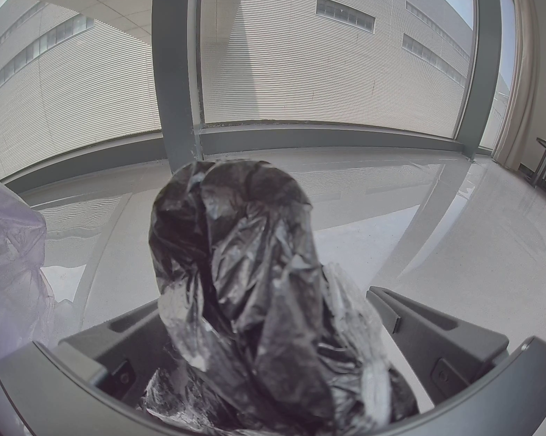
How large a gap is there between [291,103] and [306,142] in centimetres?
13.3

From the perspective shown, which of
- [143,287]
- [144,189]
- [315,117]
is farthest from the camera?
[315,117]

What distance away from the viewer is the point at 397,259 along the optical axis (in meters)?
0.20

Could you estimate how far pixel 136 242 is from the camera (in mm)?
217

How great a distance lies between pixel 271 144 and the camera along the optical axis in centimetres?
45.5

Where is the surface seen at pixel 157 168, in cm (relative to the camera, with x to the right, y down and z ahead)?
(-28.3, -11.5, 38.7)

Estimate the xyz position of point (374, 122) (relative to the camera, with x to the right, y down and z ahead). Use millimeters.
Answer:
(394, -366, 578)

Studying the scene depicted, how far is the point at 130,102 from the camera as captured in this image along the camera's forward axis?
0.35 metres

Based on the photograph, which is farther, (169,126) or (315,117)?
(315,117)

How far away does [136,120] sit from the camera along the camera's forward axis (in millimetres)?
385

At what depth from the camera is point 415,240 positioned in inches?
8.85

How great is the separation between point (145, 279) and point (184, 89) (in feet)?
1.03

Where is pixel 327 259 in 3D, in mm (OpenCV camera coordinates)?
(64, 49, 208)

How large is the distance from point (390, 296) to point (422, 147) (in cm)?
87.5

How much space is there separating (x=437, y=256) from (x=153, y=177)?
54.6cm

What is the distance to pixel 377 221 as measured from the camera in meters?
0.26

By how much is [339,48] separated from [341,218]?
52.9 centimetres

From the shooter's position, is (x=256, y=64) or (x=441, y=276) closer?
(x=441, y=276)

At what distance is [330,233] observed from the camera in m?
0.24

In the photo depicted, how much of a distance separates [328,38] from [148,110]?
0.55m

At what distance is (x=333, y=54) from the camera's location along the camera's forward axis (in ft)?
1.29

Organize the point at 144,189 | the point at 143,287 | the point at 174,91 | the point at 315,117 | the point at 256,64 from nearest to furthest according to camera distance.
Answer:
1. the point at 143,287
2. the point at 174,91
3. the point at 144,189
4. the point at 256,64
5. the point at 315,117
